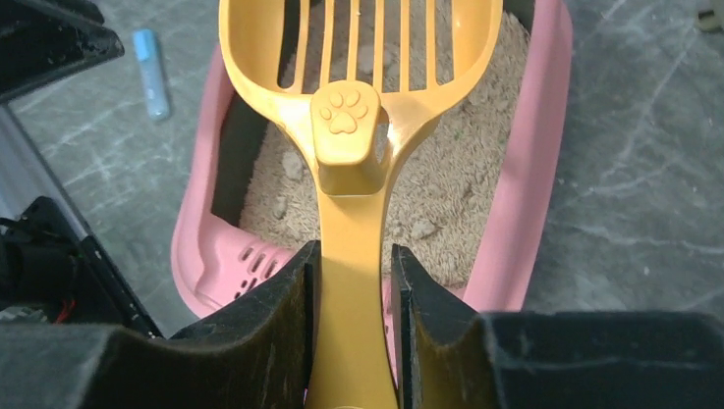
(1) Estimate the real-world distance between the small blue tube seen at (152, 73) and the scoop handle seen at (349, 133). Use cm.
Solution: About 45.6 cm
(2) From this vantage point, how far off is the small blue tube seen at (152, 73) (cm)?
Solution: About 48.7 cm
(3) the depth at the scoop handle seen at (349, 133) (cm)?
Solution: About 11.7 cm
(4) What distance is the point at (270, 378) from the camera at (cm)?
Solution: About 7.6 cm
(5) The box seen at (542, 143) is how far from the camera (cm)?
Solution: About 27.8 cm
(6) what depth is the point at (361, 373) at
Use cm.
Solution: About 11.7 cm
(7) Distance from camera: which is greater, the point at (80, 174) or the point at (697, 155)?
Solution: The point at (80, 174)
